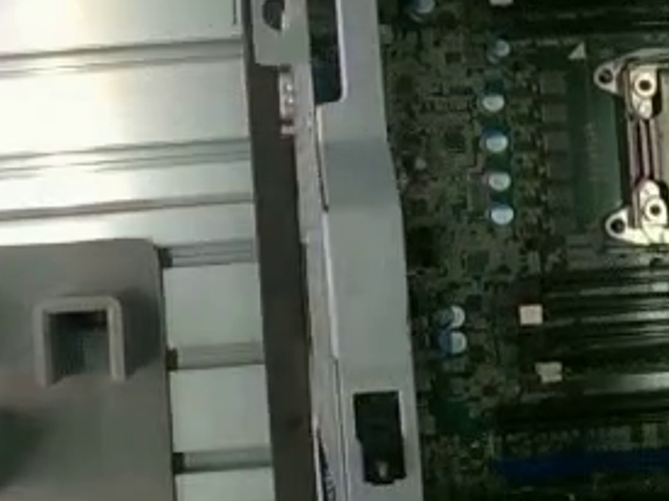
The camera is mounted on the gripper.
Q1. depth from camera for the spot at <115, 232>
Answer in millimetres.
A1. 370

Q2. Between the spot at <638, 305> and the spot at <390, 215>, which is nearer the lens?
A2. spot at <390, 215>

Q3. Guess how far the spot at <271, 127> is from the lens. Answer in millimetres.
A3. 352

